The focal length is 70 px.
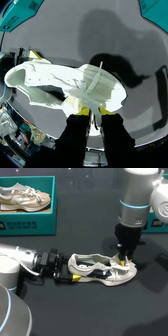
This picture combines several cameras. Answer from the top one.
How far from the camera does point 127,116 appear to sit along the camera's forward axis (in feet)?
0.637

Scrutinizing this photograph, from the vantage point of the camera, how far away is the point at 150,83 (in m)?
0.149

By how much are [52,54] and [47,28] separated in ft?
0.321

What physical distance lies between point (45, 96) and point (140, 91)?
26.3 centimetres

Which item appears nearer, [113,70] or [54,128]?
[113,70]

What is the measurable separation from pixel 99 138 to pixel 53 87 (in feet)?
0.914

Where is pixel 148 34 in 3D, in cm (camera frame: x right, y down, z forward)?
(17.2, -13.8, 10.9)

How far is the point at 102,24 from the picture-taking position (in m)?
0.136

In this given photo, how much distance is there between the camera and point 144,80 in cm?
15.2

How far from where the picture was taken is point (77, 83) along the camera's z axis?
0.150 m

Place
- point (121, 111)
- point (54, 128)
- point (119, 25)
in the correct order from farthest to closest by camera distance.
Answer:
point (54, 128), point (121, 111), point (119, 25)

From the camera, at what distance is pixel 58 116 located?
0.254 m

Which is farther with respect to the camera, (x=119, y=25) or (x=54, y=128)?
(x=54, y=128)

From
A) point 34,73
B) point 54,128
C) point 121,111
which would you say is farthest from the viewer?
point 54,128

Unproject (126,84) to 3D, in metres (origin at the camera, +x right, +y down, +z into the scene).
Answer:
(0.108, 0.003, 0.168)

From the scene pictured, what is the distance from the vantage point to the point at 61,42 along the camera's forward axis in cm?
17.3

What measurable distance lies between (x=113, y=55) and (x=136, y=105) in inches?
6.56

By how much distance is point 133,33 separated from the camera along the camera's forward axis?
124 mm

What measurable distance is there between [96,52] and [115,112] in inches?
7.02

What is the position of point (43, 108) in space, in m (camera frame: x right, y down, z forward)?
(-0.170, 0.103, 0.263)

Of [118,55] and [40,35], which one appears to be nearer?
[118,55]

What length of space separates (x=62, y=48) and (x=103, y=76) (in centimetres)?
13.2

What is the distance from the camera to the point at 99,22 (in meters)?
0.137
